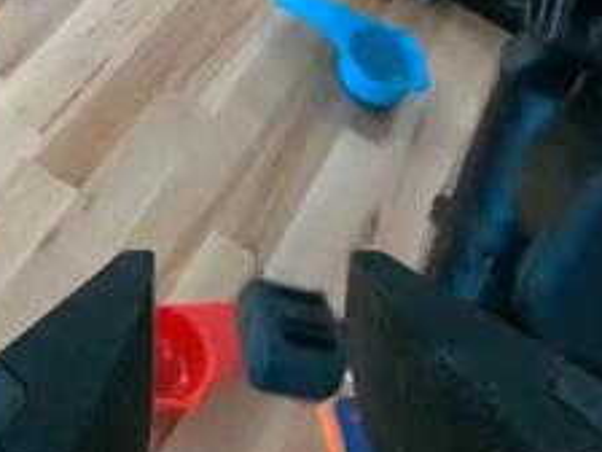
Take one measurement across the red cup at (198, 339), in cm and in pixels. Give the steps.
True size ≈ 5.7 cm
Edges: (198, 305), (198, 402)
Size in the image = 402 − 305 = 97 px
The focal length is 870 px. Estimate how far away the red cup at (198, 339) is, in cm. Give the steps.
Depth = focal length × true size / size in the image = 870 × 5.7 / 97 = 51.1 cm
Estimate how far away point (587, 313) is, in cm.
22.9
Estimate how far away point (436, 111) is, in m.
0.713
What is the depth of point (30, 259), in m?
0.548
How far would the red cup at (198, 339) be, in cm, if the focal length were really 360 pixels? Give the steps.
Depth = focal length × true size / size in the image = 360 × 5.7 / 97 = 21.2 cm
